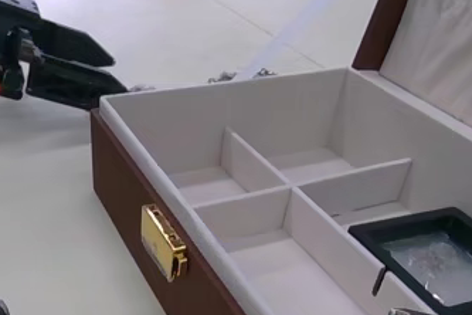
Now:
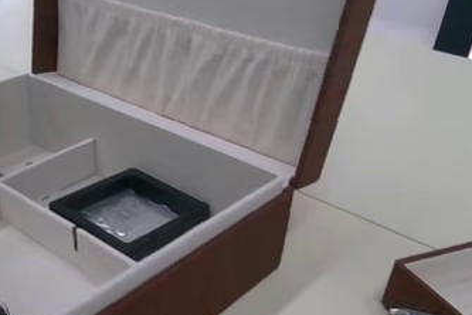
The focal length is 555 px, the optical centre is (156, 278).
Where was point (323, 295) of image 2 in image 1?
out of view
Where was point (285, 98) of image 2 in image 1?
out of view
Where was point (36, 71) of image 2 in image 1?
[356, 66]
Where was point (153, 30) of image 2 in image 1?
out of view
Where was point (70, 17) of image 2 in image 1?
[421, 10]
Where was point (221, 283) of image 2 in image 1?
out of view
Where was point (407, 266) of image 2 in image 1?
out of view
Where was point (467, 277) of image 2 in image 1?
out of view
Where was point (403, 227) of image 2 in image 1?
out of view
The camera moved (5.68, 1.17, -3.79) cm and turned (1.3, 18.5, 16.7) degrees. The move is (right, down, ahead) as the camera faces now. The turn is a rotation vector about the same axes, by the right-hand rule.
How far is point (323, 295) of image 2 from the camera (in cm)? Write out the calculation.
Match in image 1: out of view, so can't triangulate
Depth by eye ~ 30.3 cm
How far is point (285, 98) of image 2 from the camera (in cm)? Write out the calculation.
Match in image 1: out of view, so can't triangulate
Depth by eye ~ 29.4 cm
